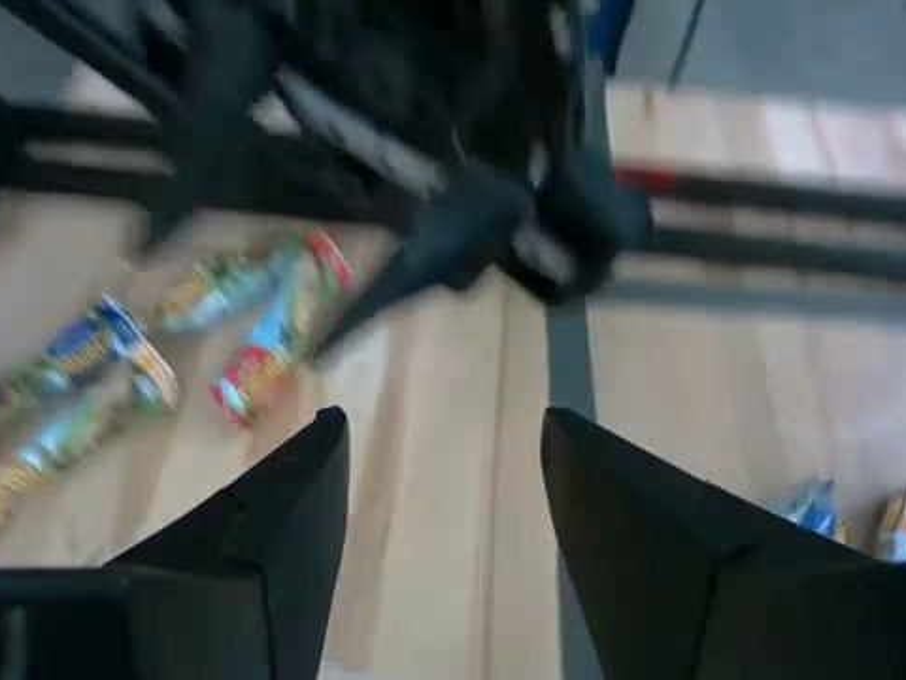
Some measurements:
Input: In a straight line, how far is the loose bars located at (85, 405) from the fingertips? Give it in centimetres. Number only.
Output: 29.1
